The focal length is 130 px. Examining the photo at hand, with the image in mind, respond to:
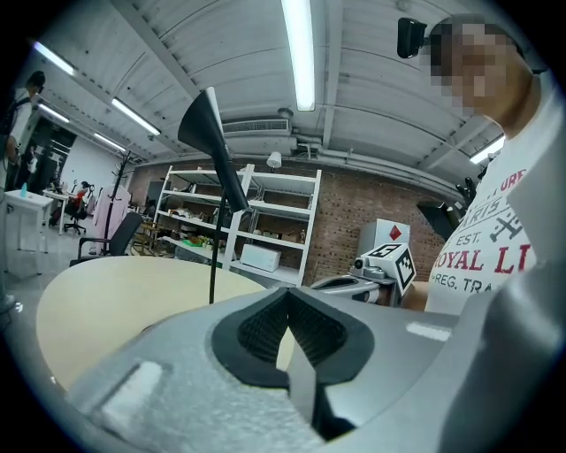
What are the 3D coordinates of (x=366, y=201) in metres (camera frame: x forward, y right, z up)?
(2.048, 1.424, 0.405)

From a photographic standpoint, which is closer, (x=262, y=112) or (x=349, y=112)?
(x=349, y=112)

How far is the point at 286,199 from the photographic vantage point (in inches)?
91.26

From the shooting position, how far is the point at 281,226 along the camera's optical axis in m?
2.236

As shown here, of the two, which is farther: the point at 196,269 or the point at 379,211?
the point at 379,211

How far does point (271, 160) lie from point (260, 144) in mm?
656

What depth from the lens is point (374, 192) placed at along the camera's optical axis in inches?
80.11

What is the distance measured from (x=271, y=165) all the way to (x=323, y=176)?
3.190 ft

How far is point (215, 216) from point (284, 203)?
3.818 feet

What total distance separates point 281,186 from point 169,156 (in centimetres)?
403.6

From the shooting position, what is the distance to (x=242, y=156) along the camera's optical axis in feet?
8.328

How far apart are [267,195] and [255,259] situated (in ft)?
4.081

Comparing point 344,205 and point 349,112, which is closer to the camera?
point 349,112

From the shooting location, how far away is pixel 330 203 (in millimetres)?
2172

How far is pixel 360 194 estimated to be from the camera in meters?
2.085

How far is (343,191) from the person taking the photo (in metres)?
2.151

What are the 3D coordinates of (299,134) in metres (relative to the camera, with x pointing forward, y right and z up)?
(2.042, 0.276, 1.582)

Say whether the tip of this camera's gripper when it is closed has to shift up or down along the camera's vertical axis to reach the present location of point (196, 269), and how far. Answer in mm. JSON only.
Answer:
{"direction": "down", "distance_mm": 252}

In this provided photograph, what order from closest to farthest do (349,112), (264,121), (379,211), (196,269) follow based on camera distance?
1. (196,269)
2. (349,112)
3. (264,121)
4. (379,211)

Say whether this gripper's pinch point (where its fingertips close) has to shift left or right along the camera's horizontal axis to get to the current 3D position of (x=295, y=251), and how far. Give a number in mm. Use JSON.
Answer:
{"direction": "right", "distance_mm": 192}

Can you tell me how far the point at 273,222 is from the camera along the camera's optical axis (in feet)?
7.449

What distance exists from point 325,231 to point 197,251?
2031mm

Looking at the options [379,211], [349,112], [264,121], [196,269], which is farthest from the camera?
[379,211]

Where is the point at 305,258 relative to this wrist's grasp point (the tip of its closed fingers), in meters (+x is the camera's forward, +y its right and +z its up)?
(1.385, 0.246, -0.340)

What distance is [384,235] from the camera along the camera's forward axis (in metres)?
1.394

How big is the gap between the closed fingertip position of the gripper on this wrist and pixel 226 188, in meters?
0.256

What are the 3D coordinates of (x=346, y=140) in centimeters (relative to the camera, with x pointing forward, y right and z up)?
(192.8, 107.4, 145.2)
